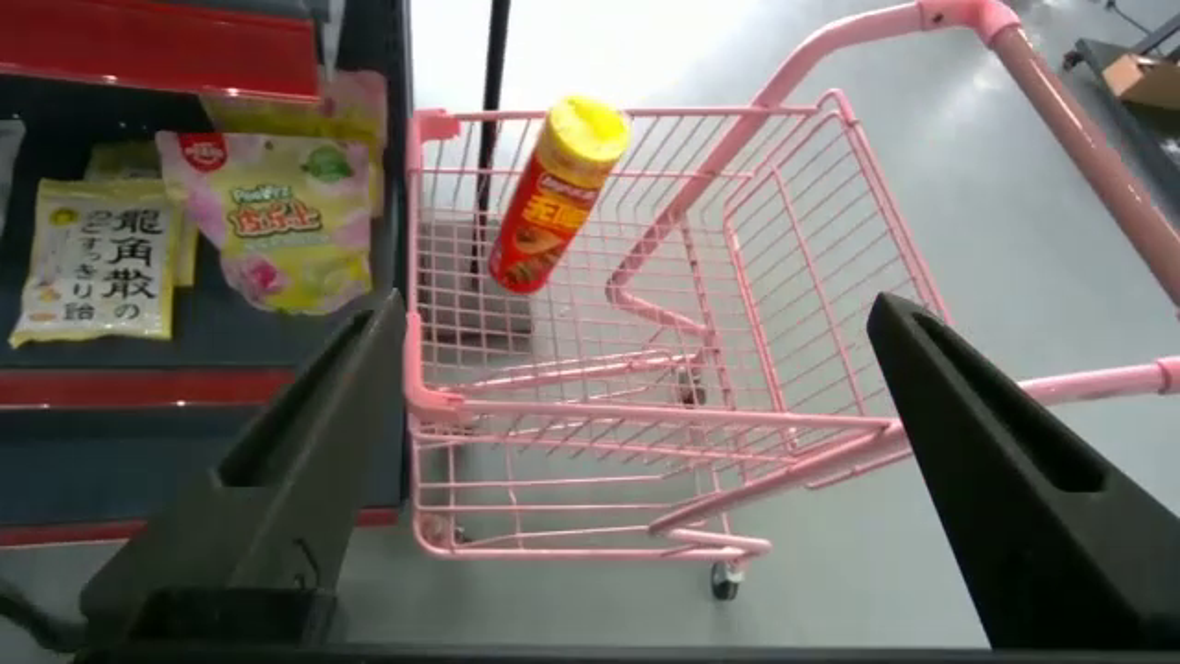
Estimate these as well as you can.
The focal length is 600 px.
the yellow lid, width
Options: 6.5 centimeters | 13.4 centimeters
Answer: 6.5 centimeters
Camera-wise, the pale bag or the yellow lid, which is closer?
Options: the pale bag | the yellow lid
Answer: the yellow lid
